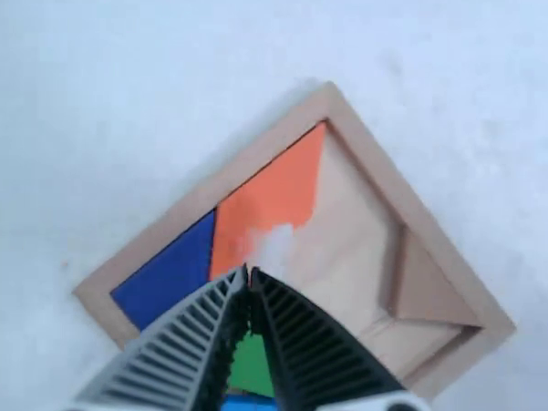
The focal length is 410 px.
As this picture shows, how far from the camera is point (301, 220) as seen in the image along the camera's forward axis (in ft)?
0.519

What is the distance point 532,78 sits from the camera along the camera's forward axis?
0.540 feet

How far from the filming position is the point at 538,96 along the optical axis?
16.5cm

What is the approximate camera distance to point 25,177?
15.7 centimetres

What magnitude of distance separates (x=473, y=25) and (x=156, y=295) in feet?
0.525

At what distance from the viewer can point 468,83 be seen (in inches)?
6.44

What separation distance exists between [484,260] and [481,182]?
31mm

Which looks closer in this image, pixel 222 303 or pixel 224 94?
pixel 222 303

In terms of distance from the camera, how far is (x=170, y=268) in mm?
152

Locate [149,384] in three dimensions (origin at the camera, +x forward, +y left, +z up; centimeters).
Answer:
(8.2, 2.5, -3.6)

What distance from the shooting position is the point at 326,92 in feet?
0.518

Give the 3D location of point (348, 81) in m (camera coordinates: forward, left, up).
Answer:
(0.161, -0.029, 0.048)

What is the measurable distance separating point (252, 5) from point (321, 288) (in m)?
0.112

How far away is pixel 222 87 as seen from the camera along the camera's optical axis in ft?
0.521

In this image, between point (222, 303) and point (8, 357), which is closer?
point (222, 303)

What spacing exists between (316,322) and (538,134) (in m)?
0.128

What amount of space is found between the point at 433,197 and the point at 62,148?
0.145 metres

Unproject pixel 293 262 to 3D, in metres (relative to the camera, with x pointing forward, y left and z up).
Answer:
(0.160, -0.007, -0.022)

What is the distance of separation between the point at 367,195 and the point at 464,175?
40 millimetres

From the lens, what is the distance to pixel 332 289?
6.39 inches
